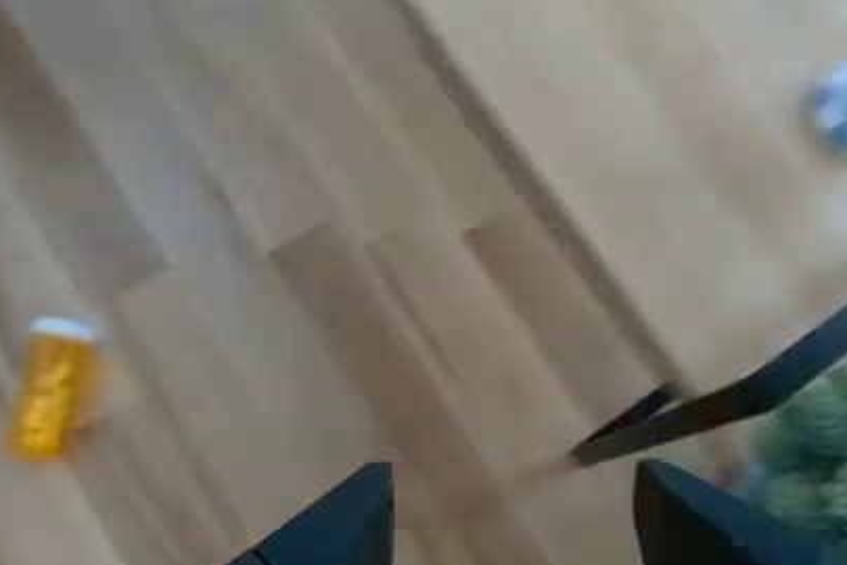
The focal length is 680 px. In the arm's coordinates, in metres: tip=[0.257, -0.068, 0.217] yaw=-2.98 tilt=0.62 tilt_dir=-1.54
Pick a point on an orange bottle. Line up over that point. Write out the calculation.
Orange bottle: pixel (59, 358)
Where the gripper would land: (439, 530)
Offset right in the picture ≈ -0.177 m
Offset up in the picture ≈ 0.075 m
Picture right, in the arm's axes = (cos(yaw), sin(yaw)) = (cos(-2.98), sin(-2.98)) = (-0.987, -0.161)
Picture up, in the arm's axes = (-sin(yaw), cos(yaw)) = (0.161, -0.987)
Move = offset right * picture right + offset up * picture up = -0.177 * (-0.987, -0.161) + 0.075 * (0.161, -0.987) = (0.187, -0.046) m
Target = tip + move = (0.257, -0.068) + (0.187, -0.046) = (0.444, -0.114) m
Length of the move = sqrt(0.187^2 + (-0.046)^2) = 0.193 m
Lined up already (within 0.02 m)? 0.193 >= 0.02, so no
